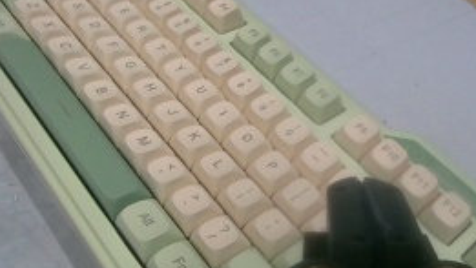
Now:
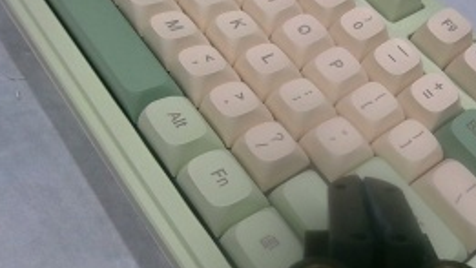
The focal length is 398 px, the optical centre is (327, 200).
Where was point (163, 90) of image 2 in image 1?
[136, 195]
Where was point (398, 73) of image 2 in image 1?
[320, 170]
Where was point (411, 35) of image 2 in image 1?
[333, 135]
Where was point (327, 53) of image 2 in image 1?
[265, 157]
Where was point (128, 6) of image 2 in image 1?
[108, 127]
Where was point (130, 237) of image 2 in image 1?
out of view
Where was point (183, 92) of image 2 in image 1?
[152, 195]
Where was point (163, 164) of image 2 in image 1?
[136, 254]
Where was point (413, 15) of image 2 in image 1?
[335, 117]
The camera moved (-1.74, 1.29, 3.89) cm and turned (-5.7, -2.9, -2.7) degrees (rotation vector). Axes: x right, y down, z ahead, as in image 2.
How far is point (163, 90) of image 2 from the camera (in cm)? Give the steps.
In image 1: (136, 195)
Lens distortion: small
Corrected for the turn = (136, 195) rotated by (5.7, 2.9, 2.7) degrees = (160, 147)
Shift in y = 147 − 90 = 57 px
Pixels from centre = 147 − 200 = -53 px
Depth = (focal length × move down − pixels from centre × move ahead) ÷ shift = (398 × 1.29 − (-53) × 3.89) ÷ 57 = (513.42 − (-206.17)) ÷ 57 = 719.59 ÷ 57 = 12.6 cm
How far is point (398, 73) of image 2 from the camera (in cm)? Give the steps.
In image 1: (320, 170)
Lens distortion: small
Corrected for the turn = (320, 170) rotated by (5.7, 2.9, 2.7) degrees = (343, 130)
Shift in y = 130 − 73 = 57 px
Pixels from centre = 130 − 200 = -70 px
Depth = (focal length × move down − pixels from centre × move ahead) ÷ shift = (398 × 1.29 − (-70) × 3.89) ÷ 57 = (513.42 − (-272.3)) ÷ 57 = 785.72 ÷ 57 = 13.8 cm
